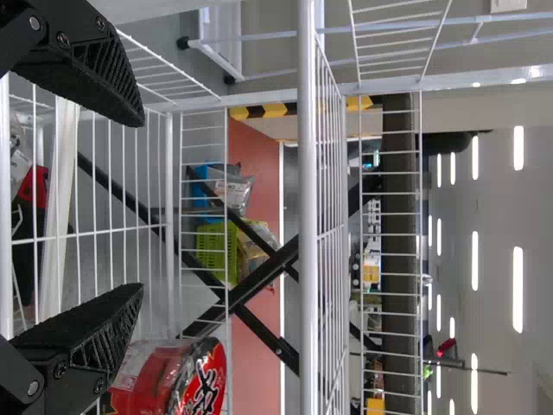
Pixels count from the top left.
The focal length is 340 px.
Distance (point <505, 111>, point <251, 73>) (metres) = 1.20
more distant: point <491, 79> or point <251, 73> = point <251, 73>
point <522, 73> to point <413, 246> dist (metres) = 0.24
